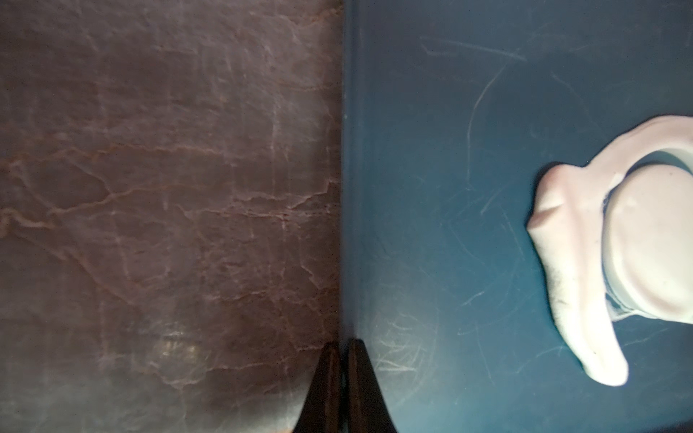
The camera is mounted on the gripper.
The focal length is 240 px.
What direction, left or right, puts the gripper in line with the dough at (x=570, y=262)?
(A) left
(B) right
B
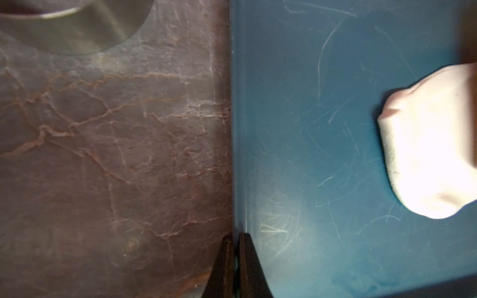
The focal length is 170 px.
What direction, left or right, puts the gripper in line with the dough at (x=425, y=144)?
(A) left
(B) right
B
